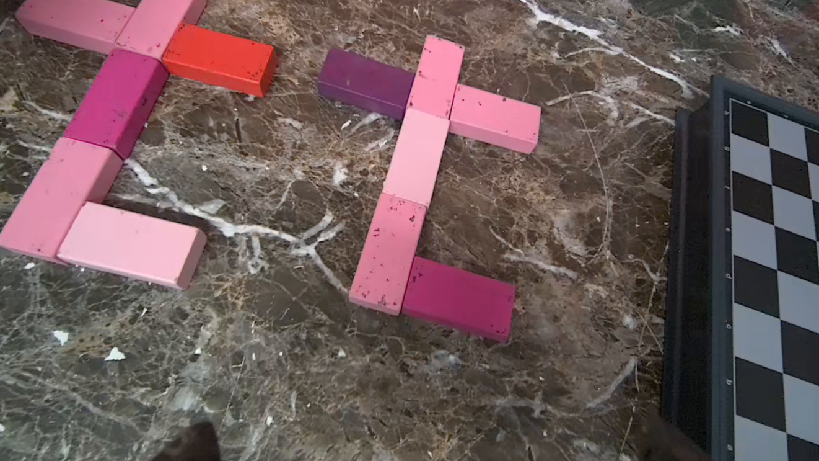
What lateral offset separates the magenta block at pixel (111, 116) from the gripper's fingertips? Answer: Close to 182 mm left.
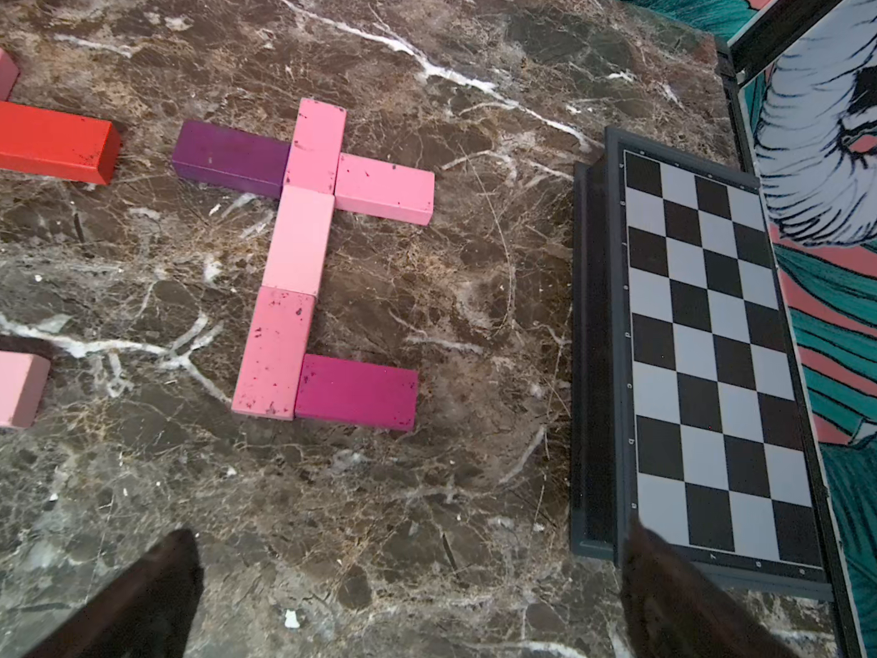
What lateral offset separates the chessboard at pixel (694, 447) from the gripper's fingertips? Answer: Close to 153 mm right.
